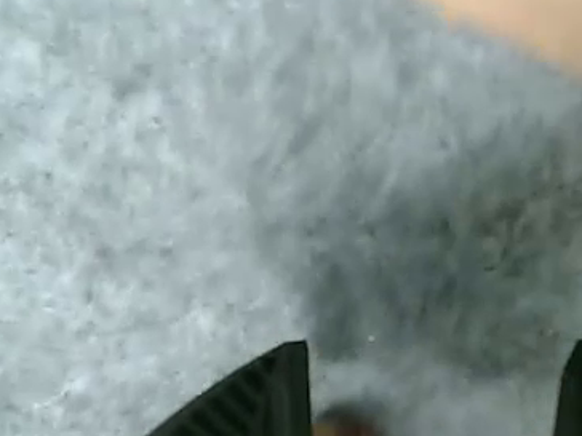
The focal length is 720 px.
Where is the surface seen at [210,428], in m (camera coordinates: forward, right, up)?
(0.106, -0.012, -0.031)

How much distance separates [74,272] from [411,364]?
61 millimetres

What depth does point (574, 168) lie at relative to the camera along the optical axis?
0.110 metres

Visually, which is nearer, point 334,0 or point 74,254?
point 334,0

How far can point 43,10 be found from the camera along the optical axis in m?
0.108

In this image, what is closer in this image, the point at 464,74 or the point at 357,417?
the point at 464,74

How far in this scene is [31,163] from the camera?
119mm

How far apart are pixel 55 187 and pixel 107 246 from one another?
0.042 feet

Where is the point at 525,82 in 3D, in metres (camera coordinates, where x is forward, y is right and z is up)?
(0.105, 0.035, 0.020)

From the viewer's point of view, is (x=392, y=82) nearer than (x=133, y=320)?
Yes

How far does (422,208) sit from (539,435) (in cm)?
5.3

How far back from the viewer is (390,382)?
0.131 metres

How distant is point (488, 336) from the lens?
0.408ft

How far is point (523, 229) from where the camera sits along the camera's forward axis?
0.115 metres

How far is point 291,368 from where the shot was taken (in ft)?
0.382

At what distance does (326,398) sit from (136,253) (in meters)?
0.044

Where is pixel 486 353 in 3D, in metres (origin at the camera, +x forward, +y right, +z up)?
(0.126, 0.035, -0.024)

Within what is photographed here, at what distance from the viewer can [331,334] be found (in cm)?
12.7

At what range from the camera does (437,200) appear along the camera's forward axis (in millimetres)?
114

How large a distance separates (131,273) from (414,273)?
0.158ft
